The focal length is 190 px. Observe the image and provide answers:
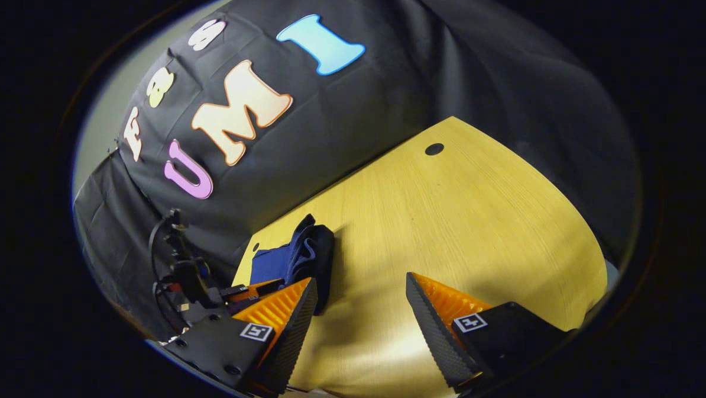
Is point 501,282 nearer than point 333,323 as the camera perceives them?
Yes

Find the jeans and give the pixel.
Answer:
(305,250)

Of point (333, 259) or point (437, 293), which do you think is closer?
point (437, 293)

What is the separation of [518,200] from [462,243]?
12.4cm

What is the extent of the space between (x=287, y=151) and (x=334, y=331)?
59.7 centimetres

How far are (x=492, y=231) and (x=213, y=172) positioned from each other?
0.892m

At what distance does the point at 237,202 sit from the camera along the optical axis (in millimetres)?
723

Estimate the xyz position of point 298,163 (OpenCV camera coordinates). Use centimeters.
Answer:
(-19.0, -14.0, 63.5)

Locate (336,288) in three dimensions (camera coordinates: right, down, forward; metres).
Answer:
(-0.033, 0.193, 0.325)

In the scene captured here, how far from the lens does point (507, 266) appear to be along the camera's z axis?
0.166m

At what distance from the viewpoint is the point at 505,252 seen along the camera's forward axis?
0.181 metres

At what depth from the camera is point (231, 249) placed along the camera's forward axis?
900 mm

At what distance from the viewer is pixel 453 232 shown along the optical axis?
25.6 centimetres

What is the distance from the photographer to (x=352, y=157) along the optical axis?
635 mm

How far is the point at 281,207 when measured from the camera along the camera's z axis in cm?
75.7

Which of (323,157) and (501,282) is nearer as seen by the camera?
(501,282)

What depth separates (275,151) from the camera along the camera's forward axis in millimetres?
601

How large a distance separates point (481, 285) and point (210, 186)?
94.3cm
